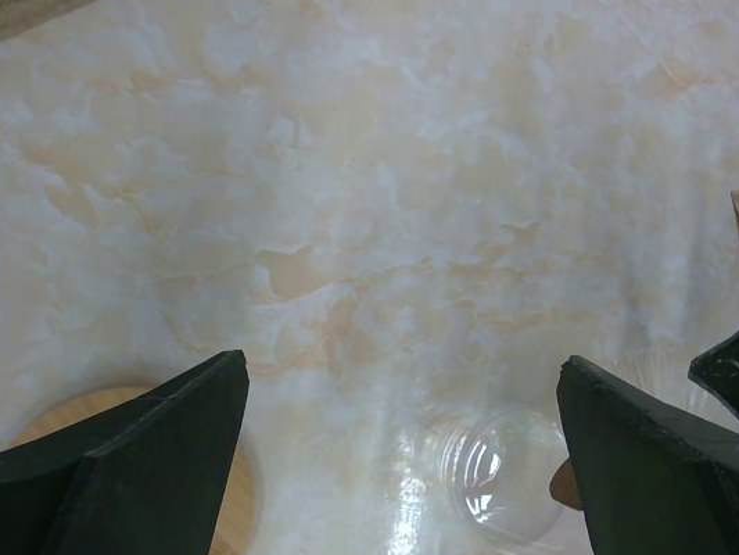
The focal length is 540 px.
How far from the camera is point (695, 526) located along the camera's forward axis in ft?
0.247

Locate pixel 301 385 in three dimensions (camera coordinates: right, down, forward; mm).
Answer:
(-37, 59, 297)

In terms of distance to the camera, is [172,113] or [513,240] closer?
[172,113]

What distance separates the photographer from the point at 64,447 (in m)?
0.084

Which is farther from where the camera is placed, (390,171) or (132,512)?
(390,171)

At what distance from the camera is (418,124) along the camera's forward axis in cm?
33.2

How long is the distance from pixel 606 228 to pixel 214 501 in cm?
32.0

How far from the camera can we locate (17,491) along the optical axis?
6.4 centimetres

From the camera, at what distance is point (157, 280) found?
0.930 feet

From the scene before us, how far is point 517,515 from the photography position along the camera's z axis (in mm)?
323

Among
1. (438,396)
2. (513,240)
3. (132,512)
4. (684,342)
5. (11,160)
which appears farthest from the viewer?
(684,342)

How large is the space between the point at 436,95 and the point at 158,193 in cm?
17.3

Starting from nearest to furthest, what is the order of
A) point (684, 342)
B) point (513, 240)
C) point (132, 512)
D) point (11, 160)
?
point (132, 512) < point (11, 160) < point (513, 240) < point (684, 342)

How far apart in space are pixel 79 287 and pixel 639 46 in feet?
1.299

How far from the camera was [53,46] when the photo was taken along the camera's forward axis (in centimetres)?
28.2

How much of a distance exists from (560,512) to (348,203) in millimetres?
234

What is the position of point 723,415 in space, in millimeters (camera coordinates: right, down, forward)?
(257, 100, 375)

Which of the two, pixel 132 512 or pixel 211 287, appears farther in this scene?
pixel 211 287

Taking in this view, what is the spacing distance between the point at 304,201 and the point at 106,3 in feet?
0.468

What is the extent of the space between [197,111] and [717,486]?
11.48 inches

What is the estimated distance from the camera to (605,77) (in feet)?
1.230

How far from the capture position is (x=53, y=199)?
0.275m

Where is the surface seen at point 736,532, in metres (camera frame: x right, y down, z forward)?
(0.047, 0.033, 0.066)
